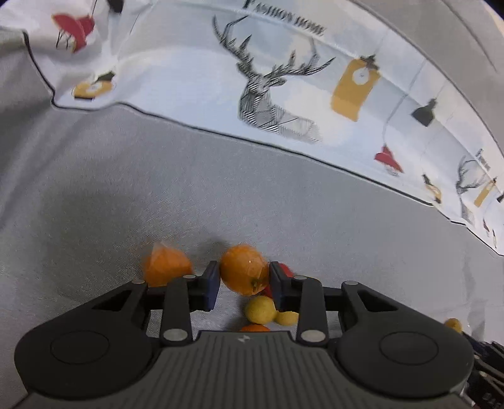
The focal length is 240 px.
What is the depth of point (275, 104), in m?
0.31
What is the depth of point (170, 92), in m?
0.26
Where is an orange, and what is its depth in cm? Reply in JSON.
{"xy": [244, 267], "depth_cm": 14.3}
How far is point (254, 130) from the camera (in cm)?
27.7
